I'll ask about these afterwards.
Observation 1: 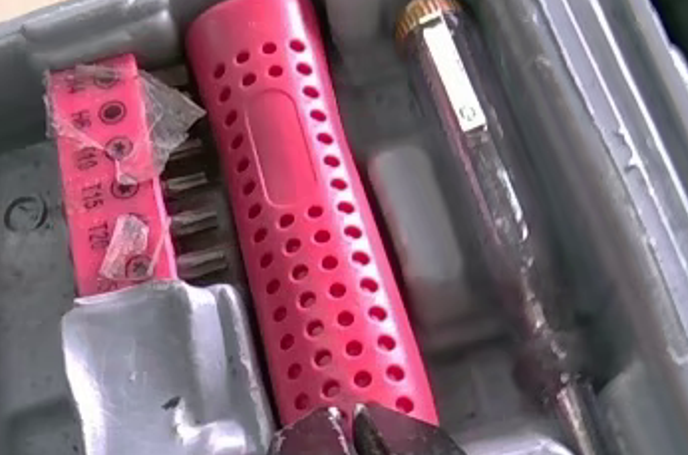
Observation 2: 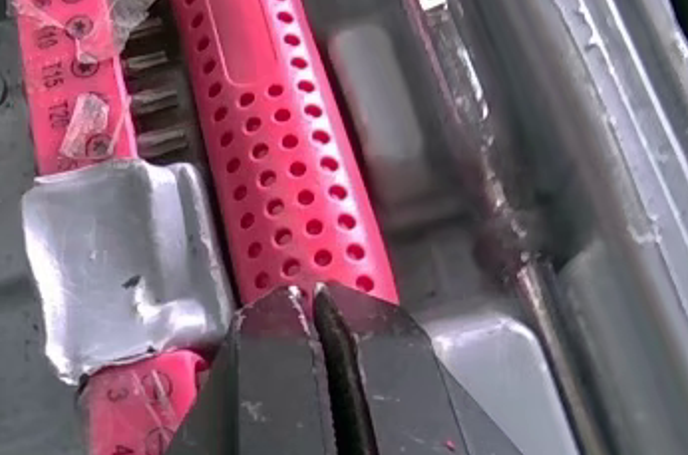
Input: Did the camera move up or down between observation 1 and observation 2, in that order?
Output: down
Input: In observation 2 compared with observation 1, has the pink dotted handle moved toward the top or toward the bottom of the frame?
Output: toward the top
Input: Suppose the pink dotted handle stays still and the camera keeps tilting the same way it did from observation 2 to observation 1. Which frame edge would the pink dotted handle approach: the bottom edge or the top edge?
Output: the bottom edge
